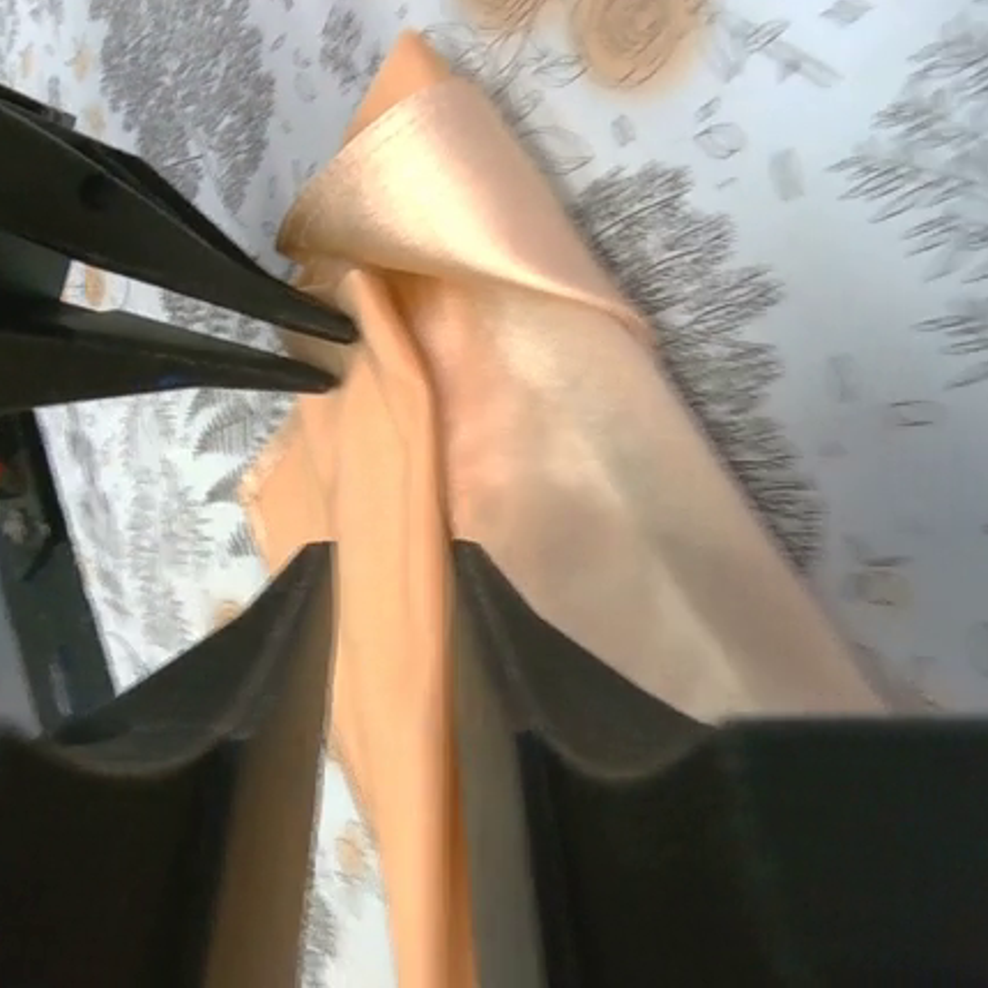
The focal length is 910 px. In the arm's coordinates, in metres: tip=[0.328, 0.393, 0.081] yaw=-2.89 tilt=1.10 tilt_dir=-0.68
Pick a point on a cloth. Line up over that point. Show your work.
Cloth: at (503, 413)
Spot straight below the gripper: (600, 525)
Gap right in the picture ≈ -0.028 m
Gap up in the picture ≈ 0.022 m
Picture right, in the arm's axes = (cos(yaw), sin(yaw)) = (cos(-2.89), sin(-2.89)) = (-0.969, -0.249)
Picture up, in the arm's axes = (-sin(yaw), cos(yaw)) = (0.249, -0.969)
Move = gap right × picture right + gap up × picture up = -0.028 × (-0.969, -0.249) + 0.022 × (0.249, -0.969) = (0.033, -0.014) m
New position = tip + move = (0.328, 0.393) + (0.033, -0.014) = (0.361, 0.379) m
Distance to move = √(0.033² + (-0.014)²) = 0.036 m
Lined up before moving (within 0.02 m)? 0.036 ≥ 0.02, so no
